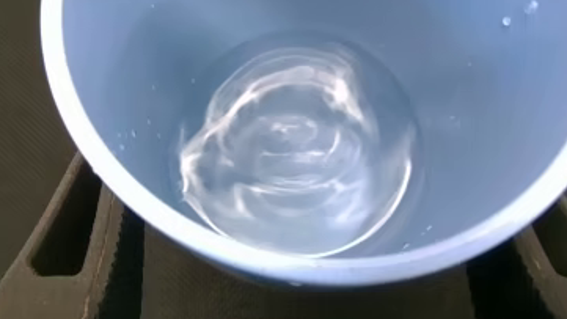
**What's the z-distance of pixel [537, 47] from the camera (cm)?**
Pixel [537, 47] sits about 9.2 centimeters away.

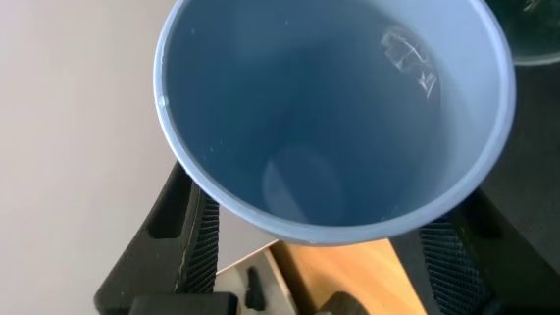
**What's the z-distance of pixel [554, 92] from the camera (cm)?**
Pixel [554, 92] sits about 17.9 centimeters away.

